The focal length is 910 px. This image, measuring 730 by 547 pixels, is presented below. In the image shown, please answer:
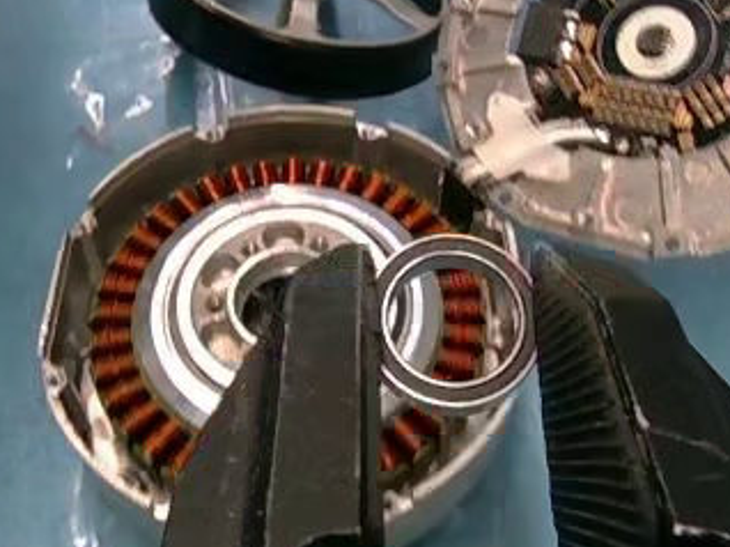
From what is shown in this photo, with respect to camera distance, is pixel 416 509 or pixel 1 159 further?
pixel 1 159

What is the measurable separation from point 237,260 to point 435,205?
0.147 feet

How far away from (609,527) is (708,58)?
0.130 metres

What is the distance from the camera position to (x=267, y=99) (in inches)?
9.74

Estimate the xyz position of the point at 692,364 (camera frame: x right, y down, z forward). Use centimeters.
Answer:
(2.7, 0.7, 7.7)

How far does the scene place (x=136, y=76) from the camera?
257mm

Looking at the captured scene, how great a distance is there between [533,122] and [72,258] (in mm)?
96

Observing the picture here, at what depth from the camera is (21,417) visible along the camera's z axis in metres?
0.201

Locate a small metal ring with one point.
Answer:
[455, 318]

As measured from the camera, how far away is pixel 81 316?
17.8cm

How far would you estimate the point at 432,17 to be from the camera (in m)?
0.238

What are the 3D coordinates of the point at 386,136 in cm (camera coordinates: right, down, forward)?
(0.5, -3.0, 19.8)

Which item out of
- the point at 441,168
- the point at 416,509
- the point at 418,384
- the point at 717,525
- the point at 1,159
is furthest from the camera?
the point at 1,159

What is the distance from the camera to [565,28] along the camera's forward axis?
19.1 cm

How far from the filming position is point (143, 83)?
0.256 meters

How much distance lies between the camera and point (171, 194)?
194 mm

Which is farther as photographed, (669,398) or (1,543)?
(1,543)

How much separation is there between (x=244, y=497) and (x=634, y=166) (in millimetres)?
130
